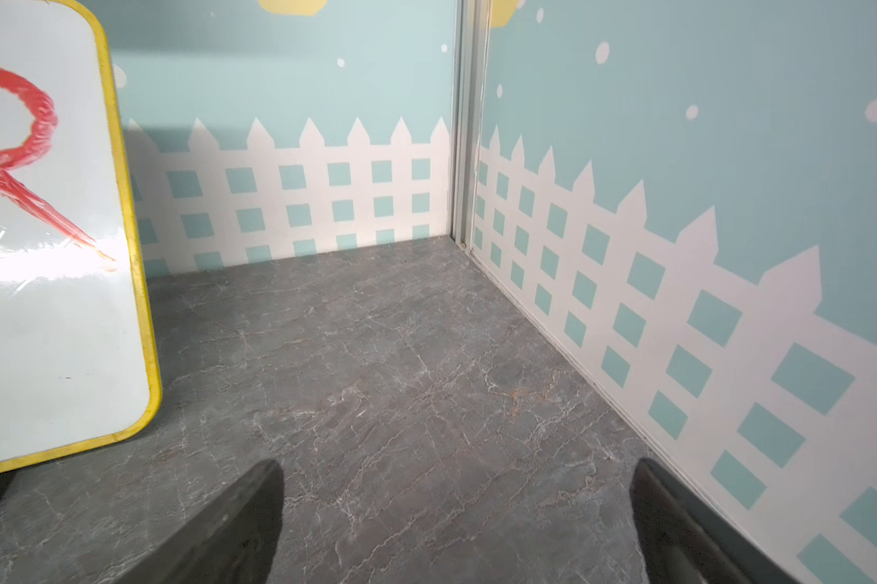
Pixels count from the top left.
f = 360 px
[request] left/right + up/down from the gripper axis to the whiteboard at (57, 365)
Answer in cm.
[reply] 25.7 centimetres left, then 5.6 centimetres down
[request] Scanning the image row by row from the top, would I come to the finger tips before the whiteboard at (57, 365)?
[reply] no
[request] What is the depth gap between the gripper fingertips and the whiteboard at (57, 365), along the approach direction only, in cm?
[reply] ~11.7 centimetres
